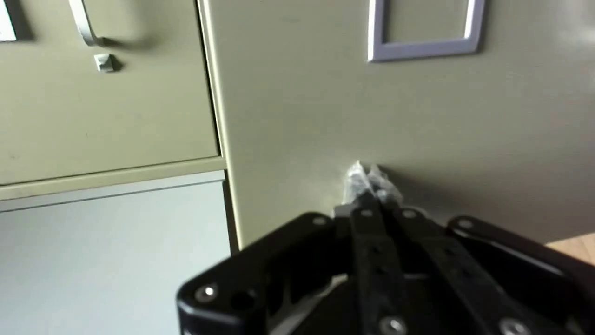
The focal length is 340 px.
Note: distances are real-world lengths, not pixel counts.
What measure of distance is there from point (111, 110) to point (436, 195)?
31.4cm

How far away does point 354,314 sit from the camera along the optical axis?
8.2 centimetres

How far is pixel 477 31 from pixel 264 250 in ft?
0.47

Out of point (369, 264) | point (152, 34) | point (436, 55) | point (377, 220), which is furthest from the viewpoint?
point (152, 34)

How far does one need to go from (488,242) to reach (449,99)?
0.09 metres

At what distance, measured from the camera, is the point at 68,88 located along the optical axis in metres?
0.33

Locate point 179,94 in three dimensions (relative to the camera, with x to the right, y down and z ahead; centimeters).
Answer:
(-12.3, -7.7, 35.1)

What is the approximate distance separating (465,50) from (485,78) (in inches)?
0.77

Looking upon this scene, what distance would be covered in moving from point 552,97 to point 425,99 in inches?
2.80

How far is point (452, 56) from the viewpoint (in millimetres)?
166

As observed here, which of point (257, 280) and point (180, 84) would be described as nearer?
point (257, 280)

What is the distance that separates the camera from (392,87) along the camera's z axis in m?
0.17

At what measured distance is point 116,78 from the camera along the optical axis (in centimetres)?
33.4

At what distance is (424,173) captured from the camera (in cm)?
19.1

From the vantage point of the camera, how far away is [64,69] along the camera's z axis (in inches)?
12.69

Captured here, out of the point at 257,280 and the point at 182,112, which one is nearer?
the point at 257,280

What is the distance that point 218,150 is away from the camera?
383 mm

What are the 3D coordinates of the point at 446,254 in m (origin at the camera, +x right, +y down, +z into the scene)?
(0.041, 0.024, 0.096)

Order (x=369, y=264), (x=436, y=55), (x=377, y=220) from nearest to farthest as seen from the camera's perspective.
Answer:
1. (x=369, y=264)
2. (x=377, y=220)
3. (x=436, y=55)

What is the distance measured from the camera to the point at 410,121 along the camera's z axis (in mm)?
177

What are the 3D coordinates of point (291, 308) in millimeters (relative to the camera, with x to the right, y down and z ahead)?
(-3, 45, 109)

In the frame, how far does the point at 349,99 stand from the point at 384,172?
46 millimetres

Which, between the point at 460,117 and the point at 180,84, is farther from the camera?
the point at 180,84
